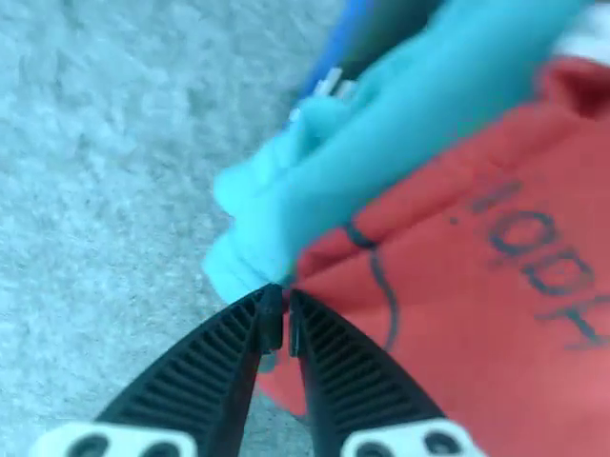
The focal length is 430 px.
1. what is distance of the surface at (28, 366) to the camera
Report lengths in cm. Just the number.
24.3
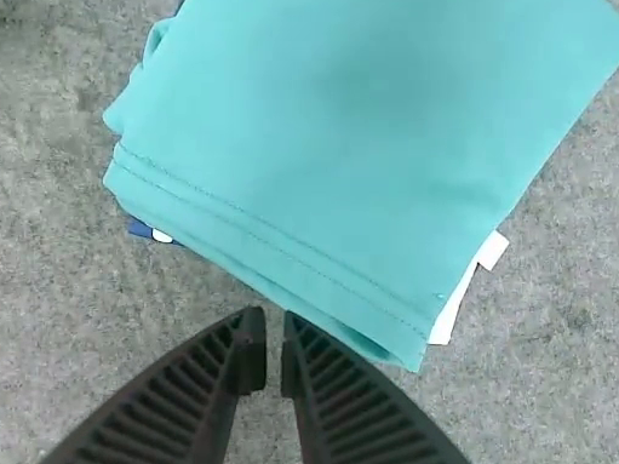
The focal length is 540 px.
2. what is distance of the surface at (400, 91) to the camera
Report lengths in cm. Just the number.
19.6
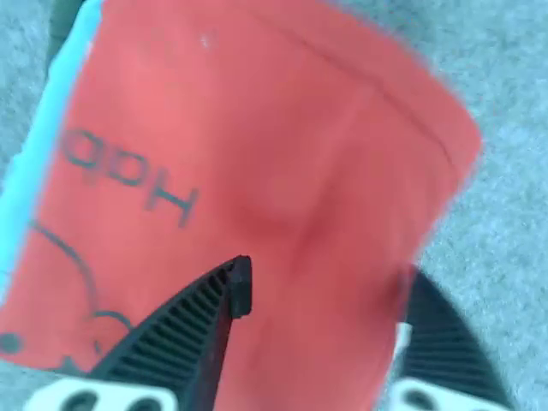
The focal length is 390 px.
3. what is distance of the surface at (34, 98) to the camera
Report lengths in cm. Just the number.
21.6
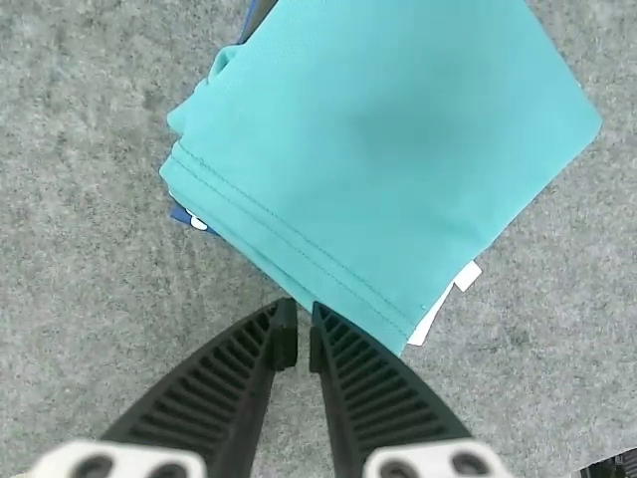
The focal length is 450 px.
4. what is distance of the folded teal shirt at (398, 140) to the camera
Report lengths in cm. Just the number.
19.9
